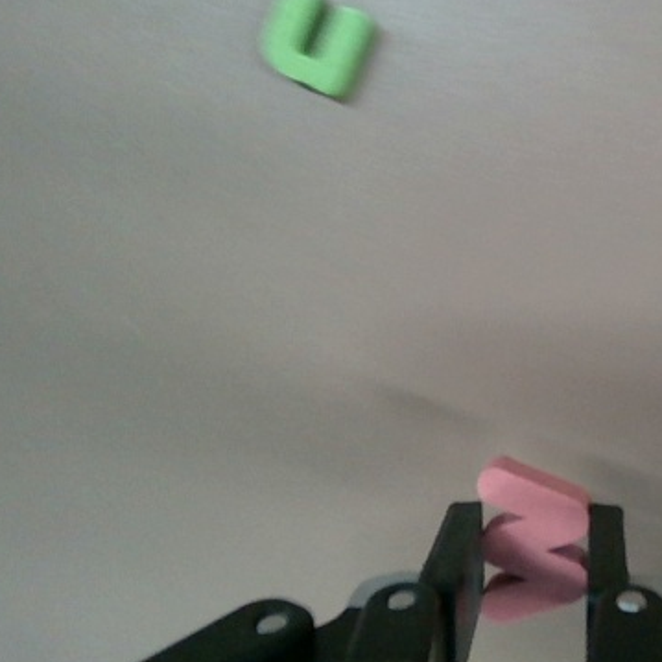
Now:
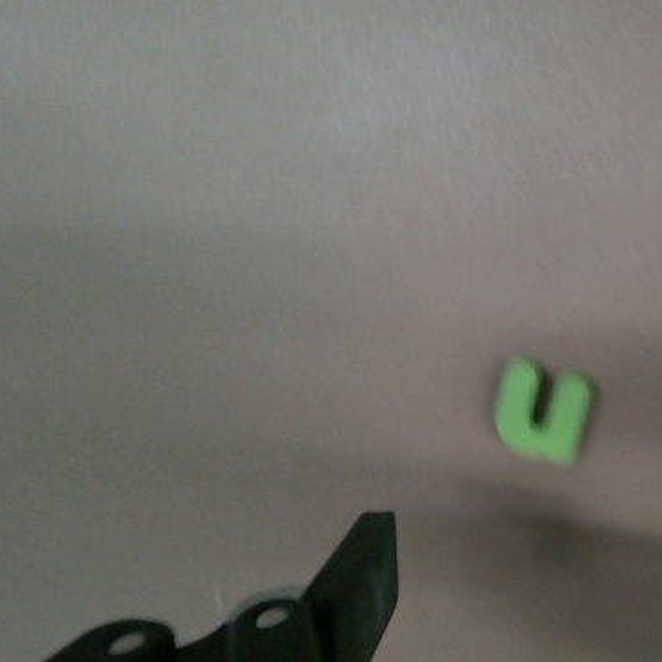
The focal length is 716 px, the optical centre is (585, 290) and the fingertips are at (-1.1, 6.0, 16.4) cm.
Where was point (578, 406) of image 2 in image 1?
[354, 41]
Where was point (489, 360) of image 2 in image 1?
out of view
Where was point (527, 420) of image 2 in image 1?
[297, 47]
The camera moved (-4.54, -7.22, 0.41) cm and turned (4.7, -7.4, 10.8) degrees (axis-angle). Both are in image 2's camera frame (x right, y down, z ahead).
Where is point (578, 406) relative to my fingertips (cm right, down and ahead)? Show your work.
In image 1: (354, 41)
Lens distortion: small
With the camera's turn undone = (354, 41) rotated by (-4.7, 7.4, -10.8) degrees = (422, 148)
Disparity in y = 148 − 406 = -258 px
Pixels from centre = 148 − 290 = -142 px
Depth = (focal length × move down − pixels from centre × move ahead) / disparity = (716 × (-7.22) − (-142) × 0.41) / (-258) = (-5169.52 − (-58.22)) / (-258) = -5111.3 / (-258) = 19.8 cm
Right of the camera = (x − centre x) × depth / focal length = (578 − 585) × 19.8 / 716 = -0.2 cm
Down from the camera = (y − centre y) × depth / focal length = (406 − 290) × 19.8 / 716 = 3.2 cm
From the fingertips = (right, down, depth) − fingertips = (-0.2, 3.2, 19.8) − (-1.1, 6.0, 16.4) = (0.9, -2.8, 3.4) cm
Between the fingers? no
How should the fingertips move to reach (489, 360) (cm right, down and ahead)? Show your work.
In image 1: out of view, so can't triangulate
Depth by eye ≈ 20.4 cm
Right of the camera = (x − centre x) × depth / focal length = (489 − 585) × 20.4 / 716 = -2.7 cm
Down from the camera = (y − centre y) × depth / focal length = (360 − 290) × 20.4 / 716 = 2.0 cm
From the fingertips = (right, down, depth) − fingertips = (-2.7, 2.0, 20.4) − (-1.1, 6.0, 16.4) = (-1.6, -4.0, 4.0) cm
Between the fingers? no
